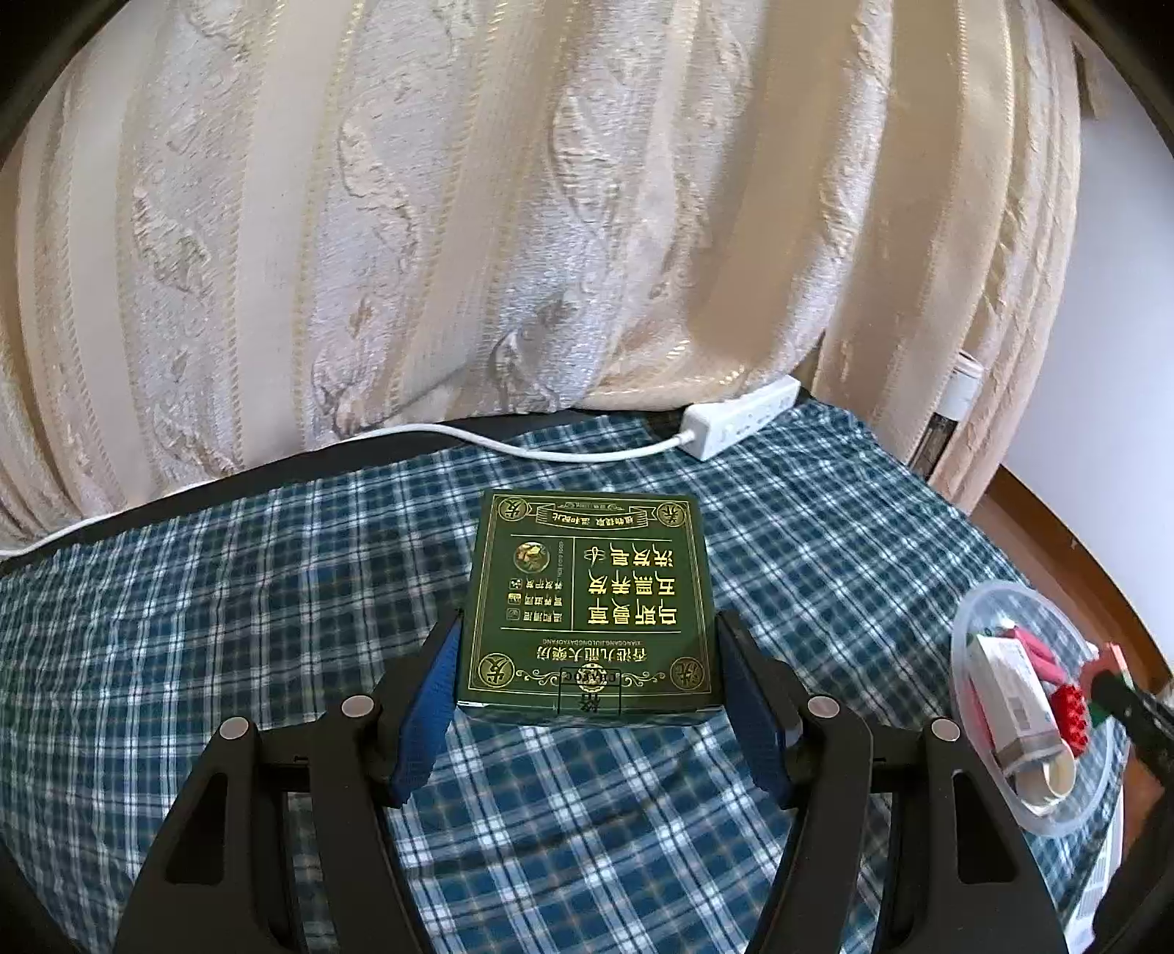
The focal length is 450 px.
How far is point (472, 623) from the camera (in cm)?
10.8
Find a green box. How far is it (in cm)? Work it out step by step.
Location: (588, 610)
Edge pixels: (466, 604), (713, 613)
Apparent size = sqrt((713 - 466)^2 + (613 - 604)^2) = 247 px
True size ≈ 6.4 cm
Depth = focal length * true size / apparent size = 450 * 6.4 / 247 = 11.7 cm
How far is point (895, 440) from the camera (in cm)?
54.4
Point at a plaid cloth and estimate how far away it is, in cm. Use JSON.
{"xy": [271, 607], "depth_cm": 23.6}
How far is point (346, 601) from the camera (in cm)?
25.2
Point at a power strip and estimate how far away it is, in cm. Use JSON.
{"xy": [715, 425], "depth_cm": 37.6}
